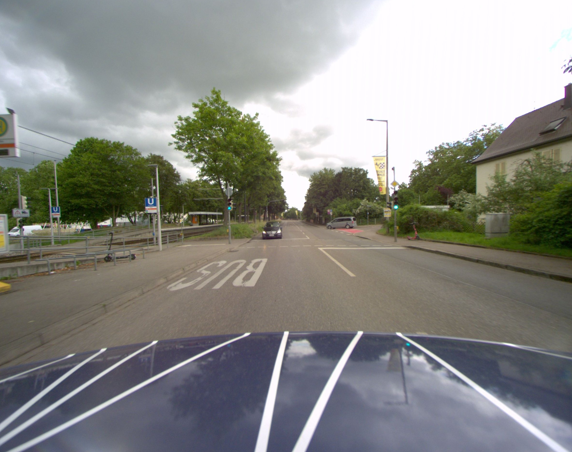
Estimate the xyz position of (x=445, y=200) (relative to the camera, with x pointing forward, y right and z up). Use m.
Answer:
(42.54, 31.17, 5.05)

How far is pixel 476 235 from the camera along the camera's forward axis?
13.2 m

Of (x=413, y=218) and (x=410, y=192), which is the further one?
(x=410, y=192)

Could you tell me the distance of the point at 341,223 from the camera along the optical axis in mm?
36742

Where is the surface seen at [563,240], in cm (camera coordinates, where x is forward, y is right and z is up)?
(796, 1018, -54)

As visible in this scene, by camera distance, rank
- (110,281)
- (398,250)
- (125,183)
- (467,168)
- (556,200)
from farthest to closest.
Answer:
(467,168), (125,183), (398,250), (556,200), (110,281)

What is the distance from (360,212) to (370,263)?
3316cm

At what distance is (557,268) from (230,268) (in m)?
10.3

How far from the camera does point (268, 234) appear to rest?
19.3 metres

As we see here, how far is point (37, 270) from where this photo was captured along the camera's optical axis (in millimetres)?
7175

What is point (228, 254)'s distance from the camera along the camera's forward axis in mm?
11875

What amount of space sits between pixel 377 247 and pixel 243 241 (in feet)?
34.5

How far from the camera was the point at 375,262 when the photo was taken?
8.67 metres

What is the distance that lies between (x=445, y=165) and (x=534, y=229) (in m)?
59.1

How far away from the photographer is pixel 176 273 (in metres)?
7.03

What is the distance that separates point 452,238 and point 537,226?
4717 millimetres

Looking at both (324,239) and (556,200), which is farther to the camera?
(324,239)

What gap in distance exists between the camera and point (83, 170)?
23.6 metres

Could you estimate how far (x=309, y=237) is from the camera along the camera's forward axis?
20712 millimetres

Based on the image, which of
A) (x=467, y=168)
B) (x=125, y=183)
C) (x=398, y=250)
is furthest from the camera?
(x=467, y=168)

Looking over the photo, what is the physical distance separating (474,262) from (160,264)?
11.8 metres

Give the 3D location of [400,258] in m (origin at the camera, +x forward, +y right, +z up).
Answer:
(9.34, 4.90, -1.40)

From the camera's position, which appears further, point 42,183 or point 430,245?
point 42,183
